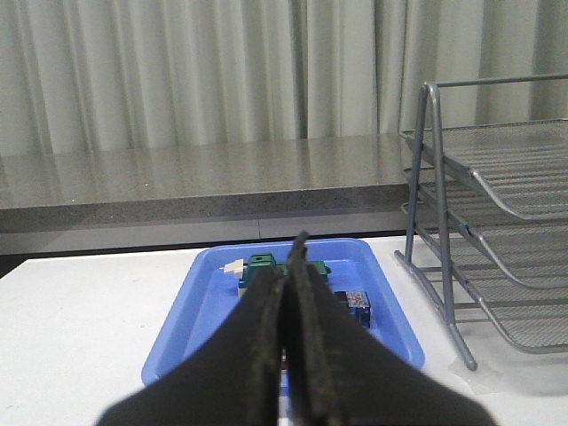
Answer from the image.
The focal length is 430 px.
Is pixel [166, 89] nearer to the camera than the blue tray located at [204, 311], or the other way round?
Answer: The blue tray located at [204, 311].
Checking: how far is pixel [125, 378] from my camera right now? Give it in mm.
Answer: 445 mm.
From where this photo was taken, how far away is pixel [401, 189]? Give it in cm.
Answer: 73.9 cm.
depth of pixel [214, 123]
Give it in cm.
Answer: 132.3 cm.
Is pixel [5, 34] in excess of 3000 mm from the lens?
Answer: No.
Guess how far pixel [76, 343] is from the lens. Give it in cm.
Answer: 51.3 cm.
